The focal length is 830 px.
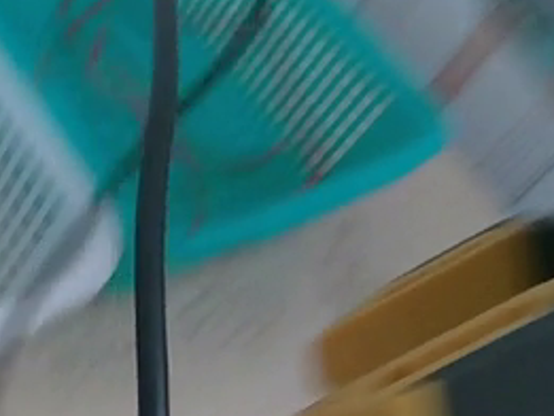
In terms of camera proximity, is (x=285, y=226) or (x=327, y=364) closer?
(x=327, y=364)

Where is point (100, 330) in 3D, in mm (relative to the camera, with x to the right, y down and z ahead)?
(-102, 71, 469)

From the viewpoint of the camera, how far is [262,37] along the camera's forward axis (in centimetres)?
62.4

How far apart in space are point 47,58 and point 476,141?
0.41m

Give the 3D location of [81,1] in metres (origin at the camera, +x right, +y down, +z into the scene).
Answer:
(-0.152, -0.161, 0.640)

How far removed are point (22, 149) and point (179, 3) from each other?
0.30 m

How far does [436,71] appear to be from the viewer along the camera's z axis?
0.81 metres

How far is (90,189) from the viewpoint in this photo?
388 mm

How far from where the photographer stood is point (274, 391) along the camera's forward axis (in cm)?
50.0

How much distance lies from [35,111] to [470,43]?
0.48 m

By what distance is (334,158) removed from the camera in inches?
23.73

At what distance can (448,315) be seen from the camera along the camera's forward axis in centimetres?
22.0

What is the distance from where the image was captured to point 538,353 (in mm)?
143

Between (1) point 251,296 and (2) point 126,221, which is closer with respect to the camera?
(2) point 126,221

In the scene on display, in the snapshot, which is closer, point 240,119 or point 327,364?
point 327,364

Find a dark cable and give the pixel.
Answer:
(156, 274)

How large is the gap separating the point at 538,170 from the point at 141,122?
0.37 m

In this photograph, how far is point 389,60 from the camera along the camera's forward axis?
572mm
